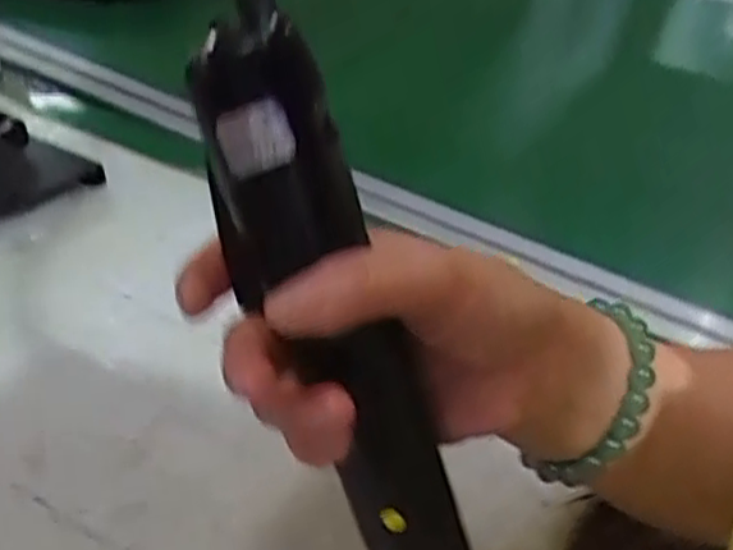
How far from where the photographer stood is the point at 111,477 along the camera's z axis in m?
0.390

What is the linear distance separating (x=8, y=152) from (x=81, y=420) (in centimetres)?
23.9

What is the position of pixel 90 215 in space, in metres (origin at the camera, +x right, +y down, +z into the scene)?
(-0.167, -0.036, 0.539)

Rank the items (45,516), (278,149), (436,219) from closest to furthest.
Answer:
1. (278,149)
2. (45,516)
3. (436,219)

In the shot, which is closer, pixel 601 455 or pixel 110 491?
pixel 601 455

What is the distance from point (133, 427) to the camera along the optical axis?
415 millimetres

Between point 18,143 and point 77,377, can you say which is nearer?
point 77,377

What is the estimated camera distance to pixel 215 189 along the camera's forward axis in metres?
0.285

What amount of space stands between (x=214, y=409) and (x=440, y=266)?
0.201 metres

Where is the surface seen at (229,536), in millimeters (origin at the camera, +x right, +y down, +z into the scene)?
(-57, 108, 367)

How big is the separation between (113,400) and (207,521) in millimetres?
91

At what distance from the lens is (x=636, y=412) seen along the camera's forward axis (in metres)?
0.326

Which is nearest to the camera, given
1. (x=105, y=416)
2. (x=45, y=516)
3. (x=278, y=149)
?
(x=278, y=149)

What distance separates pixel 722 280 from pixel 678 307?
56.2 centimetres

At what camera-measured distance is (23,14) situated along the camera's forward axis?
0.720 m

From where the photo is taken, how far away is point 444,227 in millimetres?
561

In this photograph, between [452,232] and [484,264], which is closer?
[484,264]

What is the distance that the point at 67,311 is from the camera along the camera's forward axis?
46.8 cm

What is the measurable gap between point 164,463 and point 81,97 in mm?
401

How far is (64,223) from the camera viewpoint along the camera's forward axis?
53.1 cm

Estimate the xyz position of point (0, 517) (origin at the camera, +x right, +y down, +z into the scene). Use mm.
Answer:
(-152, 101, 364)

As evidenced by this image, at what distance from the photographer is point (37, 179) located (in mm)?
576

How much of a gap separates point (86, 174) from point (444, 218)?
0.743 ft
